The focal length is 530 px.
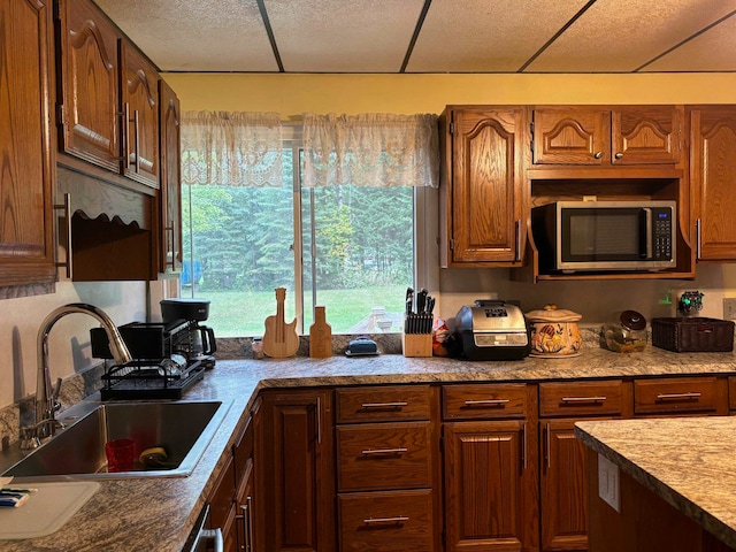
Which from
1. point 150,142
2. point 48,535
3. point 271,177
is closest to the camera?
point 48,535

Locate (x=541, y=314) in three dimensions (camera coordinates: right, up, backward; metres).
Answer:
(0.87, -0.19, -2.68)

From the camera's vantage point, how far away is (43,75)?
1.17 m

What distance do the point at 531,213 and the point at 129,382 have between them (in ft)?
6.69

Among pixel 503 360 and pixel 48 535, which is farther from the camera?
pixel 503 360

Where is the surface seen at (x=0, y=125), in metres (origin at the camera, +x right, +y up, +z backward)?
(-0.69, 0.28, -1.00)

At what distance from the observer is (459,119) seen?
2.62 m

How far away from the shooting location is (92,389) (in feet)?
6.99

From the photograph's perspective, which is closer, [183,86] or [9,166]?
[9,166]

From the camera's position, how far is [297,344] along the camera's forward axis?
2801 millimetres

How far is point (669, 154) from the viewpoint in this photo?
2648 mm

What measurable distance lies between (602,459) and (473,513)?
3.73ft

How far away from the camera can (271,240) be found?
2.92 metres

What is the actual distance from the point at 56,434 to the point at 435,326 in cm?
176

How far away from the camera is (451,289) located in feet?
9.68

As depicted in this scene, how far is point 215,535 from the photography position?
4.18 ft

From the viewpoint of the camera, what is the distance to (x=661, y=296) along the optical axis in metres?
3.01

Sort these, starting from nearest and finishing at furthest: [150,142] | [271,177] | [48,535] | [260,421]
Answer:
[48,535] < [150,142] < [260,421] < [271,177]

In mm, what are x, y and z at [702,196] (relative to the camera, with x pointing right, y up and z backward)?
(1665, 398, -2664)

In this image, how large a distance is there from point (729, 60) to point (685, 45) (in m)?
0.42

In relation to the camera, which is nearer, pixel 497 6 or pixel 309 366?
pixel 497 6

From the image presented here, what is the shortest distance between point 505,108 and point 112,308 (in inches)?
81.6

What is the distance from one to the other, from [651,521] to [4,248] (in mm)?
1509
